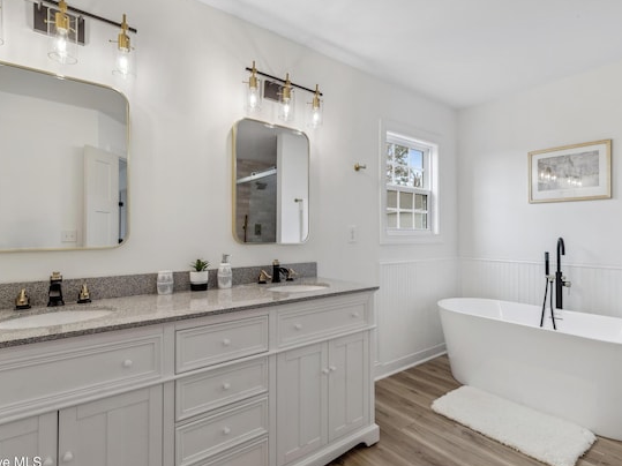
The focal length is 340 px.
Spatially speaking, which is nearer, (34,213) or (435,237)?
(34,213)

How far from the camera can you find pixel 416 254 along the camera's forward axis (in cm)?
325

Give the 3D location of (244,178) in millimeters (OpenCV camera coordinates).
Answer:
(-414, -338, 2109)

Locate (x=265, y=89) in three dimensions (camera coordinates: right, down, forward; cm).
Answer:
(-29, -93, 222)

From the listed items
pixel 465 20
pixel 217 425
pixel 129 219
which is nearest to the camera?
pixel 217 425

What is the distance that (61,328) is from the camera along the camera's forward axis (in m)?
1.11

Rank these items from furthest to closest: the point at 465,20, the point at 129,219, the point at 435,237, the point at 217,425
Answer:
the point at 435,237 → the point at 465,20 → the point at 129,219 → the point at 217,425

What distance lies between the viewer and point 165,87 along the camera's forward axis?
1.85 metres

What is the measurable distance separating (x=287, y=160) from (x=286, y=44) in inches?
31.6

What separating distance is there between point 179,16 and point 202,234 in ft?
3.99

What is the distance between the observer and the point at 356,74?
108 inches

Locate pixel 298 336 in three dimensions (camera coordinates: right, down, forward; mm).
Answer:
(-63, 514, 1689)

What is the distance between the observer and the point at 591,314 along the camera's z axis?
9.05 feet

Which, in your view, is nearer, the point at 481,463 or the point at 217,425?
the point at 217,425

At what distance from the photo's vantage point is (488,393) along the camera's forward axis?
256cm

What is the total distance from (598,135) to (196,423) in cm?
353

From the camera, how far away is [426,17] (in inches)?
85.2

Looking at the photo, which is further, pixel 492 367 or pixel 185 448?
pixel 492 367

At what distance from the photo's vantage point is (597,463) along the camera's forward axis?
1841 millimetres

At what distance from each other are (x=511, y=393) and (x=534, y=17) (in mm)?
2504

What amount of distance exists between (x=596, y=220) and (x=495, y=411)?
1.77 metres

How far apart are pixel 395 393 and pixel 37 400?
2312mm

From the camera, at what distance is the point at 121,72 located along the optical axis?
1668 mm
